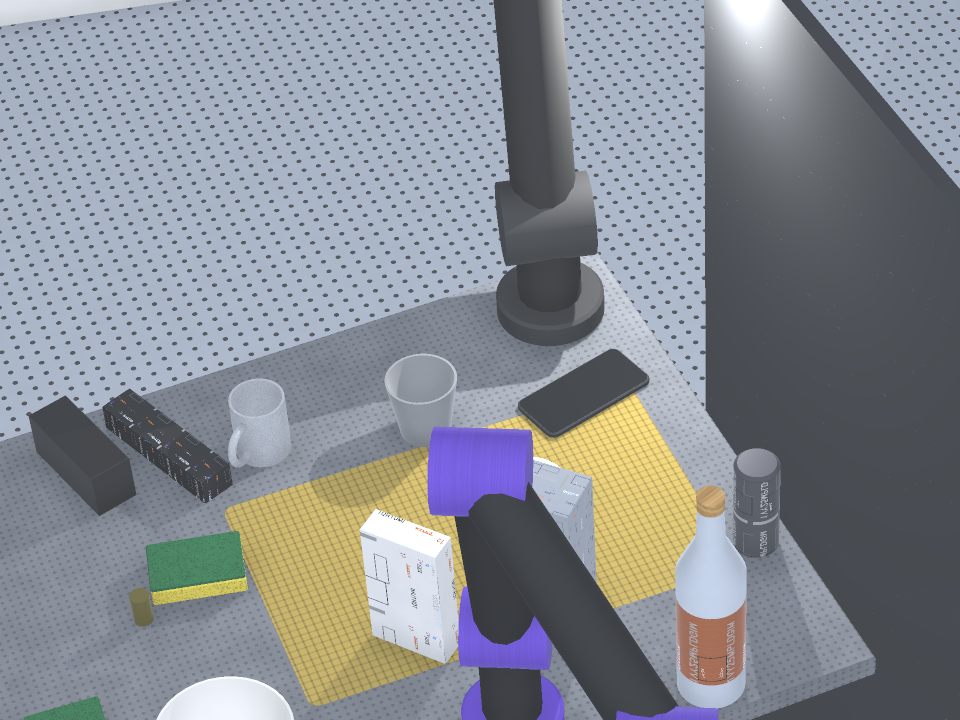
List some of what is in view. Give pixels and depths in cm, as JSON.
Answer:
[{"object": "phone", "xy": [583, 393], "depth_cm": 363.1}, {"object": "box", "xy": [410, 585], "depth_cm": 327.8}]

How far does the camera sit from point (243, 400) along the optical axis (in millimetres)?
3585

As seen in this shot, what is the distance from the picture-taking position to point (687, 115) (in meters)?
5.44

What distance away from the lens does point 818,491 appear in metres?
3.81

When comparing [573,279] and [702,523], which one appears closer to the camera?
[702,523]

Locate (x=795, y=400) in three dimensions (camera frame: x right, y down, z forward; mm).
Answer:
(401, 51, 3784)

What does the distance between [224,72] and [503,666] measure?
8.742ft

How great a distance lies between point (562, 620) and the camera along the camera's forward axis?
2793mm

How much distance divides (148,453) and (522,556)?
2.943ft

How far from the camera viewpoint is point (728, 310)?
154.31 inches

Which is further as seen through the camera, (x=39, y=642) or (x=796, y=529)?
(x=796, y=529)

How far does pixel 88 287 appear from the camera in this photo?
17.051 ft

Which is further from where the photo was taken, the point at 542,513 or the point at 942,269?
the point at 942,269

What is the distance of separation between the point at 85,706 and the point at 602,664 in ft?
2.49

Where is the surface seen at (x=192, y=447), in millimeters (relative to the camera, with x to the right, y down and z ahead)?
(-344, 105, 3560)

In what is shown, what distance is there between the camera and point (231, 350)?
16.608 feet

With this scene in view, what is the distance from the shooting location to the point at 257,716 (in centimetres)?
327.8

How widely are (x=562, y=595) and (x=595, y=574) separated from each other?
0.60 metres
